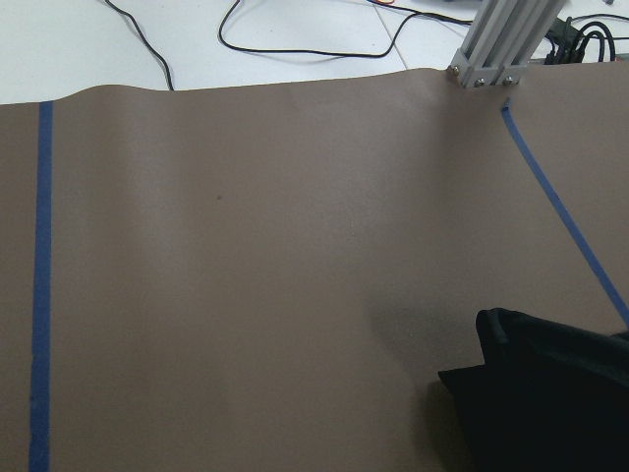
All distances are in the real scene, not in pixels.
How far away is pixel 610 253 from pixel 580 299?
2.35 inches

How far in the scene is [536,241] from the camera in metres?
0.366

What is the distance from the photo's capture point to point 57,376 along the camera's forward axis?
0.266m

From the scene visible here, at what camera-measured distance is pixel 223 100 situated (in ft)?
1.296

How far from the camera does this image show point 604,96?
1.556ft

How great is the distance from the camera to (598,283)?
13.89 inches

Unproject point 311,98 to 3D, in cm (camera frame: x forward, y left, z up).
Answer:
(41.1, 0.4, 12.6)

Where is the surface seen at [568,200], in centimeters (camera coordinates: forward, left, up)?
(39.4, -21.8, 3.3)

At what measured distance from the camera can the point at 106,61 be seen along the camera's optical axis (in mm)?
546

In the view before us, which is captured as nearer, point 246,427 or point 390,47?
point 246,427

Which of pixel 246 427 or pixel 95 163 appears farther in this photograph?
pixel 95 163

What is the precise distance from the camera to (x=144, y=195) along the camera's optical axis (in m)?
0.336

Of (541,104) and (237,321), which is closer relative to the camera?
(237,321)

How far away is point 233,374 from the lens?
0.919ft

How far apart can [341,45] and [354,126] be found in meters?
0.279

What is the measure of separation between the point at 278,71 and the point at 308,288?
365mm

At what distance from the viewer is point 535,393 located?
263 mm

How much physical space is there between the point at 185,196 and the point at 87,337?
0.389ft

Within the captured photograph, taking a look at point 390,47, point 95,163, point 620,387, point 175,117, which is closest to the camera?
point 620,387

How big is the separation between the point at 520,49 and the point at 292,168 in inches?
9.54

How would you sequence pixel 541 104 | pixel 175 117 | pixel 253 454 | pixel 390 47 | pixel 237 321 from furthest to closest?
pixel 390 47, pixel 541 104, pixel 175 117, pixel 237 321, pixel 253 454

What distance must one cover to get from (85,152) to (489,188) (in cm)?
32.5

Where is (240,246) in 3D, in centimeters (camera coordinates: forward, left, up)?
(32.6, 5.3, -0.5)
